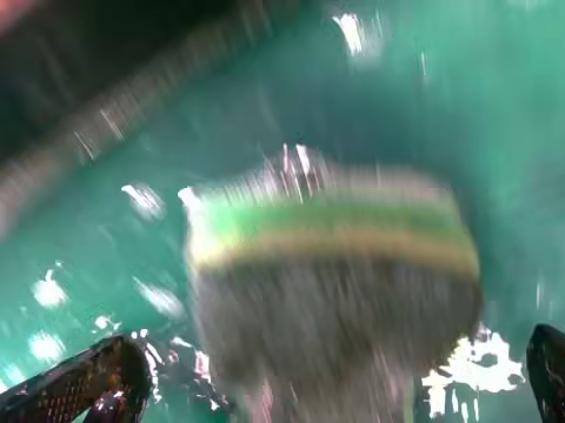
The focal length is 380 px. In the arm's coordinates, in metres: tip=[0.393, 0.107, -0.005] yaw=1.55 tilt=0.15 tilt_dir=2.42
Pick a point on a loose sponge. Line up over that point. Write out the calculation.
Loose sponge: pixel (332, 270)
Spot straight below the gripper: (332, 333)
Error right in the image ≈ 0.000 m
Error up in the image ≈ 0.019 m
Image right, in the arm's axes = (cos(yaw), sin(yaw)) = (cos(1.55), sin(1.55)) = (0.021, 1.000)
Image up, in the arm's axes = (-sin(yaw), cos(yaw)) = (-1.000, 0.021)
Move = error right * image right + error up * image up = 0.000 * (0.021, 1.000) + 0.019 * (-1.000, 0.021) = (-0.019, 0.000) m
Target = tip + move = (0.393, 0.107) + (-0.019, 0.000) = (0.374, 0.107) m
Distance to move = sqrt((-0.019)^2 + 0.000^2) = 0.019 m
Lined up to begin with (within 0.02 m)? 0.019 < 0.02, so yes
